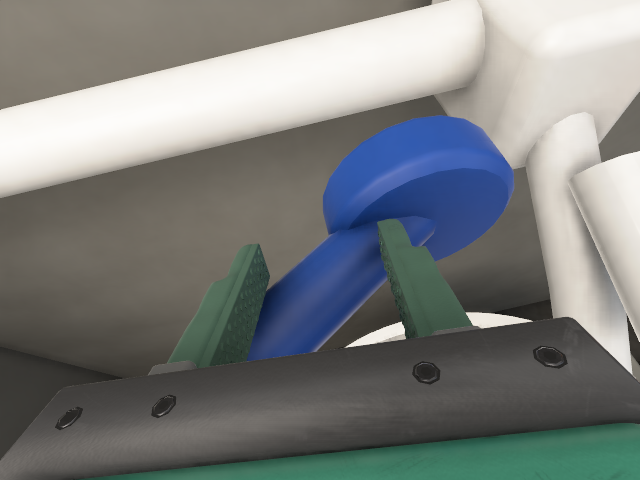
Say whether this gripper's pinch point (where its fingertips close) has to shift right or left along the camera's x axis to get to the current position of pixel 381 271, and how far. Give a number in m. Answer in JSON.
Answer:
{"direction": "right", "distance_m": 0.030}

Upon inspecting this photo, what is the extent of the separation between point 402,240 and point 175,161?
1.579 ft

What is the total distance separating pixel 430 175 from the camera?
138mm

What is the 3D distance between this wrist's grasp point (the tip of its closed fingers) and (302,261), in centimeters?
1.4

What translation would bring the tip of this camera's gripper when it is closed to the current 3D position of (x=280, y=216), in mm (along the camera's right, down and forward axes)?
(-85, -55, 515)

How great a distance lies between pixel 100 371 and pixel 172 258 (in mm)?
899

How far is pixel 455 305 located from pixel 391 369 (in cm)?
3.8

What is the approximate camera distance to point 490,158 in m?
0.142

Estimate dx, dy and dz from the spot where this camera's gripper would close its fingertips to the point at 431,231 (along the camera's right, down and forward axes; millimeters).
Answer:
(62, -10, 22)

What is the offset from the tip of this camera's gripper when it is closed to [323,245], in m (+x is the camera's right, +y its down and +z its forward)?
(0.001, -0.002, 0.007)

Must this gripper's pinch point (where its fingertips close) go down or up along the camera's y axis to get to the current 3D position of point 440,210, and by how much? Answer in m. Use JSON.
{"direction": "up", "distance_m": 0.020}

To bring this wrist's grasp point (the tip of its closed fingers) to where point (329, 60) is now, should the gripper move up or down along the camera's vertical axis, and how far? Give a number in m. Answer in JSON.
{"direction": "up", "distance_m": 0.159}

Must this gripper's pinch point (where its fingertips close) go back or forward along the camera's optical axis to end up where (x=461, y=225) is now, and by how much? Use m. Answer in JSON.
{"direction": "forward", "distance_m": 0.026}

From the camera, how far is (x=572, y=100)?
0.833ft

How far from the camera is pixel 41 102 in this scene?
0.921ft

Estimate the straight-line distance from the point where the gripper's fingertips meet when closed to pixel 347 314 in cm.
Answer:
3.5

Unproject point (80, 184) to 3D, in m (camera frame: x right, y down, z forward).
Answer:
(-0.388, -0.090, 0.507)

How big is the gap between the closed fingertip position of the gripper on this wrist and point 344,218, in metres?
0.020

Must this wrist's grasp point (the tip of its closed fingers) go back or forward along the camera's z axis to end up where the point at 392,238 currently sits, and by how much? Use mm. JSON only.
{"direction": "back", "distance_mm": 26}

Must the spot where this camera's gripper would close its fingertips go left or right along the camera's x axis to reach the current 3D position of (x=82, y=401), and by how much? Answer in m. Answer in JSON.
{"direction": "left", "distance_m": 0.051}
